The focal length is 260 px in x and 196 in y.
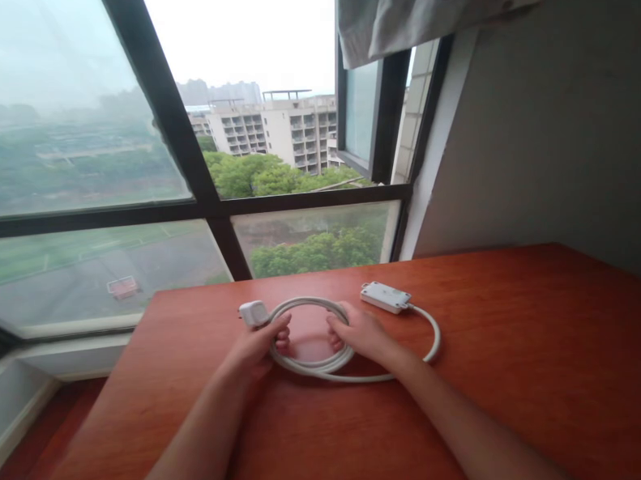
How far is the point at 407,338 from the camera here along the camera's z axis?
1.354ft

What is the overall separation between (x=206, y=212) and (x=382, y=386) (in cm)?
59.4

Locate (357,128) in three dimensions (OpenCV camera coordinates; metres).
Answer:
(0.122, -0.493, 0.916)

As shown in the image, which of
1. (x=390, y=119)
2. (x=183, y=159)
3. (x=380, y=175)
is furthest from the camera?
(x=380, y=175)

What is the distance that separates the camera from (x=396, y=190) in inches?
28.18

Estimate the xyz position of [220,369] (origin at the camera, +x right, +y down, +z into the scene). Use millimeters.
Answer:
(-125, 215, 298)

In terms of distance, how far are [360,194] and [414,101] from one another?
35.4 centimetres

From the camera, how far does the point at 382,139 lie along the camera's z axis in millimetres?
670

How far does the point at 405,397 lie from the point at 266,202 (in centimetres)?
57.4

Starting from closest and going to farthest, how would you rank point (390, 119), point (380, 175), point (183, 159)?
point (183, 159) < point (390, 119) < point (380, 175)

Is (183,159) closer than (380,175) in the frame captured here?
Yes

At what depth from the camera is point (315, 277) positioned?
24.16 inches

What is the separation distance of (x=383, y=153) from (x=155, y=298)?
71.2cm

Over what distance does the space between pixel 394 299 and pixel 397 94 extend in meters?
0.59

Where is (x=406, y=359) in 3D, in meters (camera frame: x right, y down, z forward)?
(0.105, 0.196, 0.308)

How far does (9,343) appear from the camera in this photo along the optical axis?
36.89 inches

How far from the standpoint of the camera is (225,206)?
2.075ft

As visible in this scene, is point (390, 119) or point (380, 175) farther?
point (380, 175)

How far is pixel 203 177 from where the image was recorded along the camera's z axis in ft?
1.90

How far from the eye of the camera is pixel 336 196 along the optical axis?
0.68 metres

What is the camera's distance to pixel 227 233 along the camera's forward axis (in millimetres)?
705

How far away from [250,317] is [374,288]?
254 millimetres
